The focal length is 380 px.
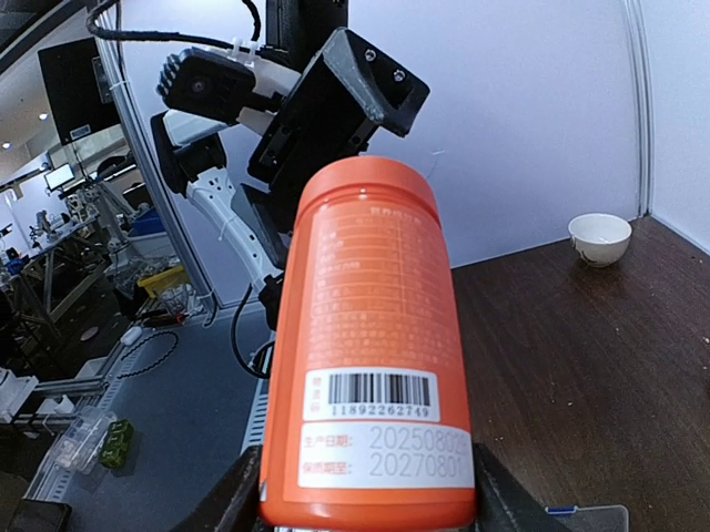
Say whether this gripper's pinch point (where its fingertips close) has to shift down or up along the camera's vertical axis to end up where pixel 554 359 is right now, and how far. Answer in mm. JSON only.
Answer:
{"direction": "down", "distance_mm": 73}

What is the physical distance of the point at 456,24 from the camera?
0.554 m

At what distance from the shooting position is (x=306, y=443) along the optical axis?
66mm

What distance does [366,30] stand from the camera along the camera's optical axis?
0.561 meters

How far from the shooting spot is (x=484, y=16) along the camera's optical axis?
54.5 centimetres

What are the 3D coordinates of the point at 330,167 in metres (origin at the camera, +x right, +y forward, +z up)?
(-0.009, 0.116, 0.030)

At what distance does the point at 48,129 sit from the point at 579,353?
15.994 ft

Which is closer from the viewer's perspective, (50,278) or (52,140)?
(50,278)

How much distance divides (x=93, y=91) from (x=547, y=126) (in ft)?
3.144

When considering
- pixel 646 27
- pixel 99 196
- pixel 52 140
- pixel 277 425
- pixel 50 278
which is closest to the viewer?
pixel 277 425

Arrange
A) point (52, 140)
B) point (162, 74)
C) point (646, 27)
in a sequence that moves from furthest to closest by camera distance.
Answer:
point (52, 140), point (646, 27), point (162, 74)

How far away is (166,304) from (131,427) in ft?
1.249

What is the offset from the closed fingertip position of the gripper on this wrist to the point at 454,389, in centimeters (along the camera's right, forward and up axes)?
(1.9, -1.4, 2.7)

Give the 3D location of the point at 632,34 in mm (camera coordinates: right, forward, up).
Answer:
(554, 525, 464)

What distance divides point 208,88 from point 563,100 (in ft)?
2.233

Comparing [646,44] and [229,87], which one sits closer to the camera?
[229,87]

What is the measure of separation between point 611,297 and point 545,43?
1.548 ft

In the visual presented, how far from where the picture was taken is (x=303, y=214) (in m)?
0.111

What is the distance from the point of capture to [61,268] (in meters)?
3.245

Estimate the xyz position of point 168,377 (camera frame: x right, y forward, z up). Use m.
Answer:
(-0.361, 0.622, -0.214)

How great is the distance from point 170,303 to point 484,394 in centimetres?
74.1

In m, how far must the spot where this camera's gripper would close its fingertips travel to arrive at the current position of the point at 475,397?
0.385

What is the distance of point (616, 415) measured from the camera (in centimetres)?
33.7

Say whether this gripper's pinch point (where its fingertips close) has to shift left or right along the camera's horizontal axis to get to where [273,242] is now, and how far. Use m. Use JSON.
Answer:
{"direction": "left", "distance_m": 0.050}

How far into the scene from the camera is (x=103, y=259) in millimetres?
3724

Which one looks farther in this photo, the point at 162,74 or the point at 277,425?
the point at 162,74

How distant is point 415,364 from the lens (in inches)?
2.99
